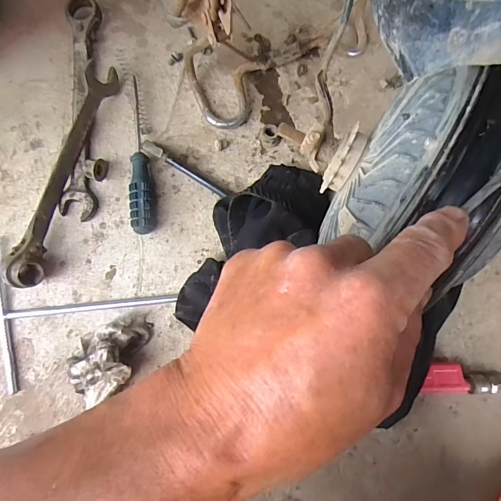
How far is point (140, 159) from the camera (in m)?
0.447
